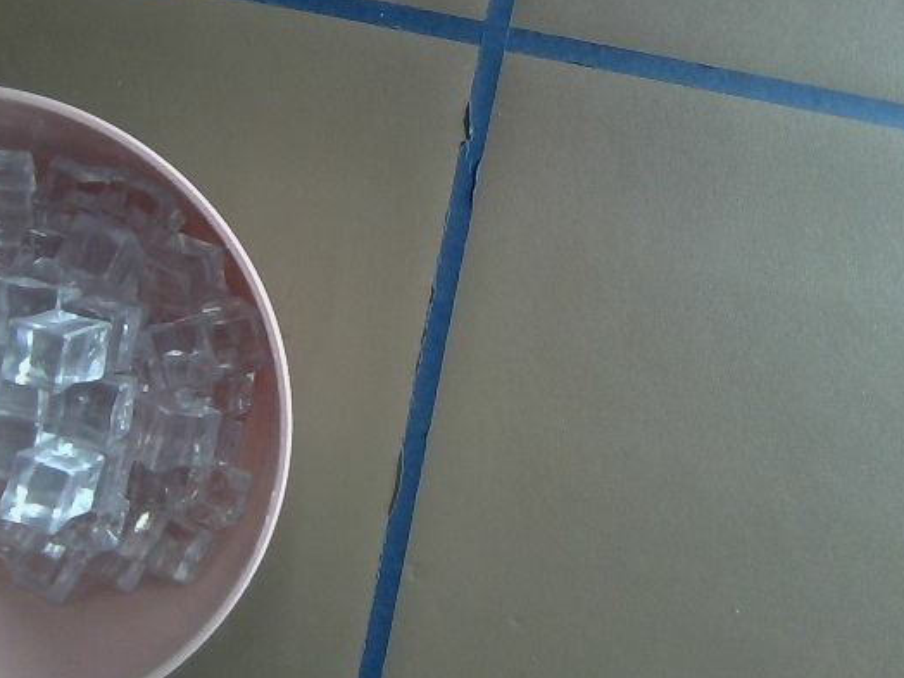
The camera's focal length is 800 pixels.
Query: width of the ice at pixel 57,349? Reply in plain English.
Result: For the ice at pixel 57,349, the width is 1.3 inches.
